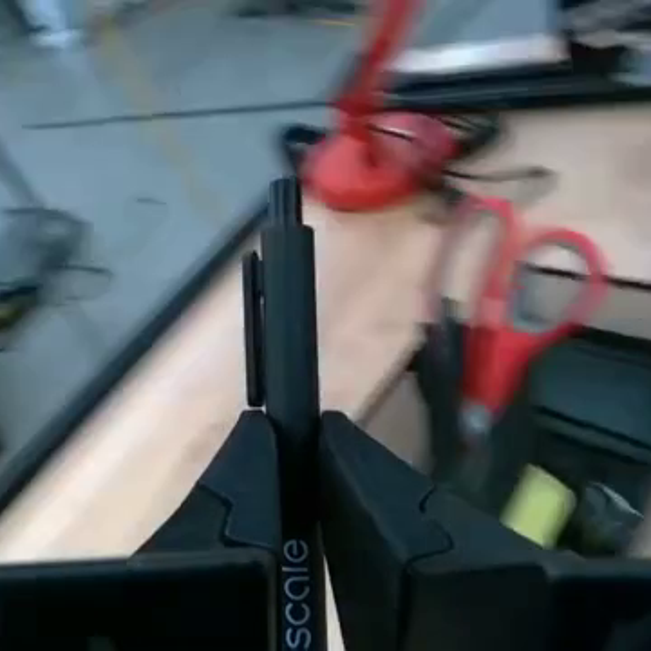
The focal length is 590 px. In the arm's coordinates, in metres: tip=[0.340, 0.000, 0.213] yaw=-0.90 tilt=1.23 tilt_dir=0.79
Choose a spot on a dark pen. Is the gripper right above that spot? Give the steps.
Dark pen: at (284, 290)
Where the gripper would land: (297, 433)
Offset right in the image ≈ 0.005 m, ignoring height (the point only appears left of the landing spot because of the viewpoint)
Offset up in the image ≈ 0.013 m
Image right, in the arm's axes = (cos(yaw), sin(yaw)) = (cos(-0.90), sin(-0.90)) = (0.622, -0.783)
Image up, in the arm's axes = (-sin(yaw), cos(yaw)) = (0.783, 0.622)
Move = offset right × image right + offset up × image up = 0.005 × (0.622, -0.783) + 0.013 × (0.783, 0.622) = (0.013, 0.004) m
Target = tip + move = (0.340, 0.000) + (0.013, 0.004) = (0.353, 0.004) m
Length of the move = √(0.013² + 0.004²) = 0.014 m
Lined up (within 0.02 m)? 0.014 < 0.02, so yes
